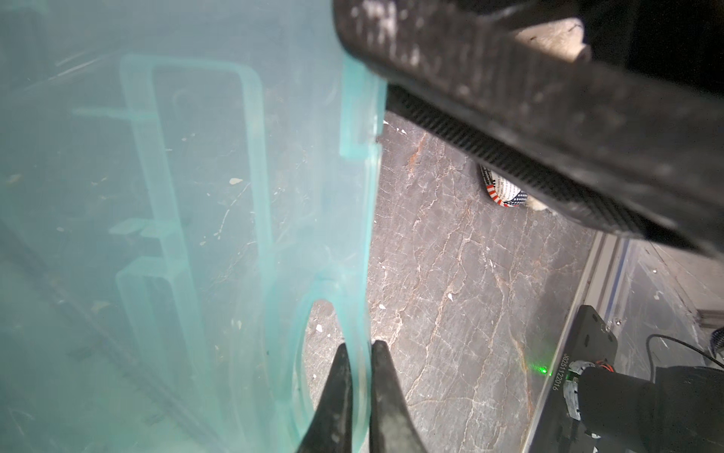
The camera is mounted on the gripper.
The z-distance from the camera to point [411, 384] is 225 mm.
In this image, the depth of point [515, 253] is roughly 309 mm.
Of point [501, 288] and point [411, 404], the lower depth value goes to point [411, 404].
Relative to the camera, point [427, 201] sits at a depth of 272 mm.
